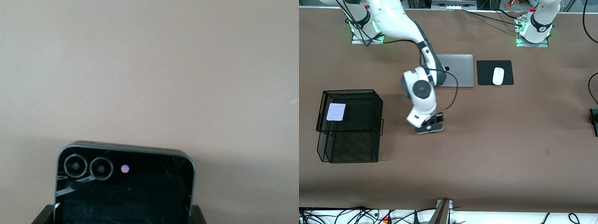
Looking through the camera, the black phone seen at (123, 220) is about 14 centimeters away.
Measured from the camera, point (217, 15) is 21 centimeters away.
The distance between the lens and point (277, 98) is 22 centimeters.
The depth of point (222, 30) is 21 centimeters.
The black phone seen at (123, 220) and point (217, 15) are 17 centimeters apart.
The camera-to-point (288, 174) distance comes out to 22 centimeters.
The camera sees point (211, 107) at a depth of 21 centimeters.
